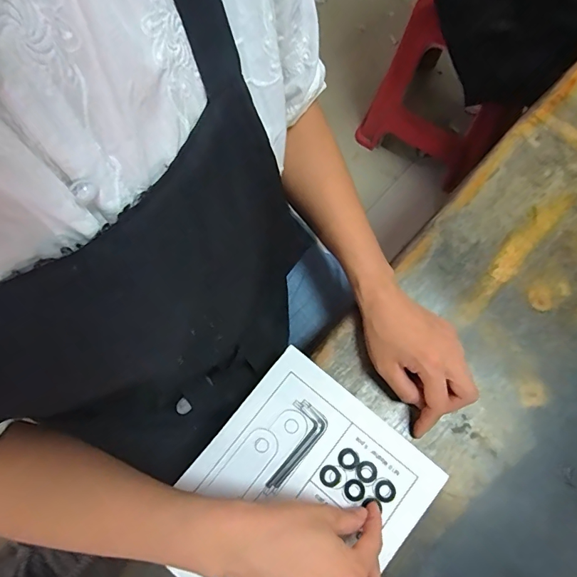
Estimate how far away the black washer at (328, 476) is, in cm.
39.4
